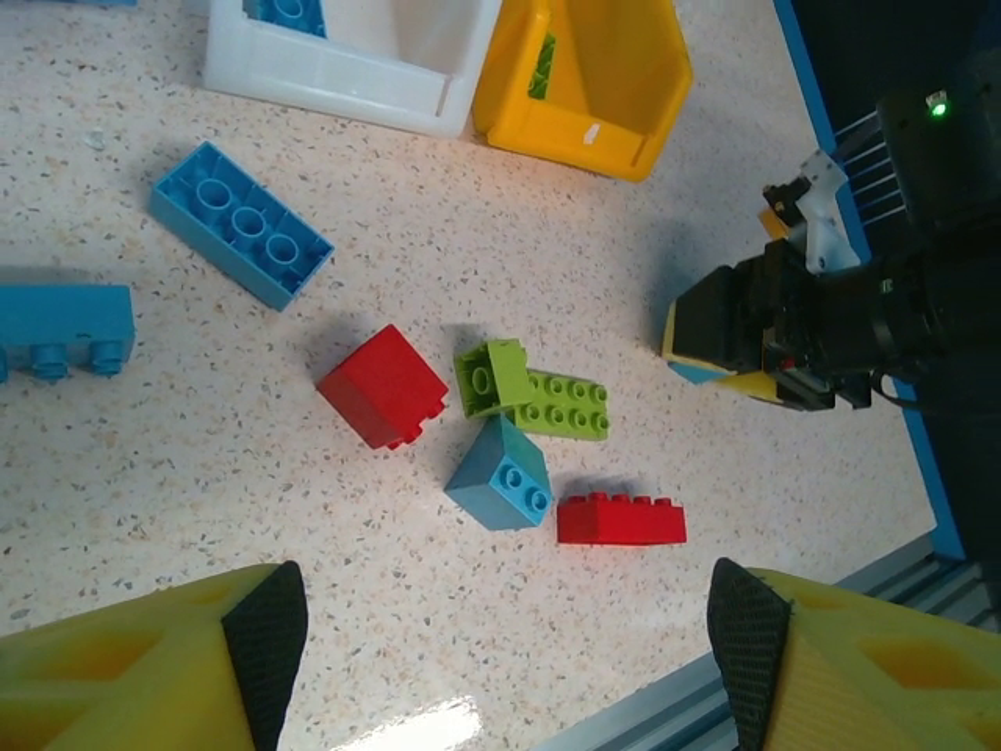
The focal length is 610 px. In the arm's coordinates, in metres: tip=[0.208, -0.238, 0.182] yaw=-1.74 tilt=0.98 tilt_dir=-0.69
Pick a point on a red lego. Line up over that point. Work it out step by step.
Red lego: pixel (383, 390)
Going straight down, the gripper lands at: (237, 589)
Gap right in the picture ≈ 0.039 m
Gap up in the picture ≈ 0.077 m
Picture right, in the arm's axes = (cos(yaw), sin(yaw)) = (cos(-1.74), sin(-1.74)) = (-0.168, -0.986)
Picture up, in the arm's axes = (-sin(yaw), cos(yaw)) = (0.986, -0.168)
Move = gap right · picture right + gap up · picture up = 0.039 · (-0.168, -0.986) + 0.077 · (0.986, -0.168) = (0.069, -0.051) m
New position = tip + move = (0.208, -0.238) + (0.069, -0.051) = (0.277, -0.289) m
Distance to move = √(0.069² + (-0.051)²) = 0.086 m
Already lined up (within 0.02 m)? 0.086 ≥ 0.02, so no
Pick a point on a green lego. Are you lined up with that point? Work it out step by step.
Green lego: pixel (568, 407)
Going straight down, the gripper lands at: (237, 589)
Gap right in the picture ≈ 0.154 m
Gap up in the picture ≈ 0.093 m
Picture right, in the arm's axes = (cos(yaw), sin(yaw)) = (cos(-1.74), sin(-1.74)) = (-0.168, -0.986)
Picture up, in the arm's axes = (-sin(yaw), cos(yaw)) = (0.986, -0.168)
Move = gap right · picture right + gap up · picture up = 0.154 · (-0.168, -0.986) + 0.093 · (0.986, -0.168) = (0.066, -0.167) m
New position = tip + move = (0.208, -0.238) + (0.066, -0.167) = (0.274, -0.405) m
Distance to move = √(0.066² + (-0.167)²) = 0.180 m
Lined up (within 0.02 m)? 0.180 ≥ 0.02, so no
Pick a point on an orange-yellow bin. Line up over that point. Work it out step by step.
Orange-yellow bin: pixel (620, 77)
Going straight down, the gripper lands at: (237, 589)
Gap right in the picture ≈ 0.183 m
Gap up in the picture ≈ 0.316 m
Picture right, in the arm's axes = (cos(yaw), sin(yaw)) = (cos(-1.74), sin(-1.74)) = (-0.168, -0.986)
Picture up, in the arm's axes = (-sin(yaw), cos(yaw)) = (0.986, -0.168)
Move = gap right · picture right + gap up · picture up = 0.183 · (-0.168, -0.986) + 0.316 · (0.986, -0.168) = (0.281, -0.234) m
New position = tip + move = (0.208, -0.238) + (0.281, -0.234) = (0.489, -0.472) m
Distance to move = √(0.281² + (-0.234)²) = 0.366 m
Already lined up (within 0.02 m)? 0.366 ≥ 0.02, so no
